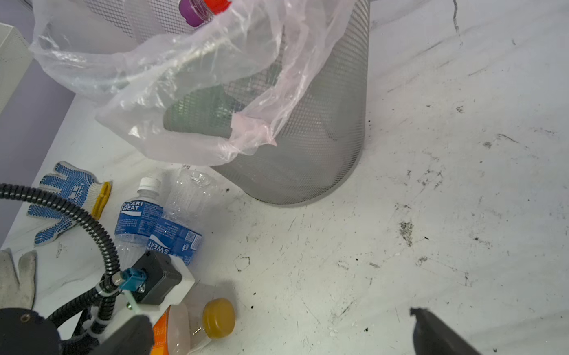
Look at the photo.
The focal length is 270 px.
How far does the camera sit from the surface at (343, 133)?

Looks like 281 millimetres.

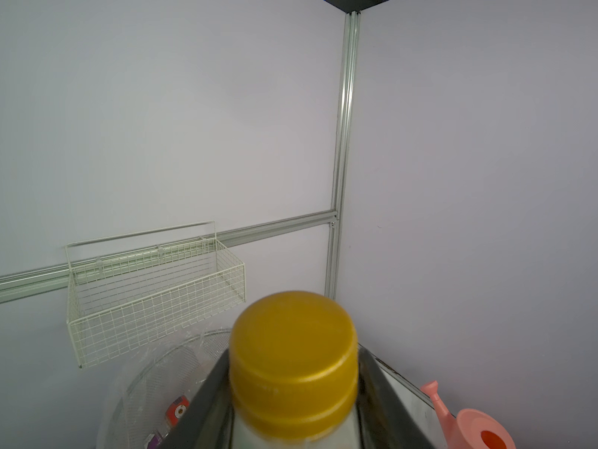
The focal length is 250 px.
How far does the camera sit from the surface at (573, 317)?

Looks like 493 millimetres.

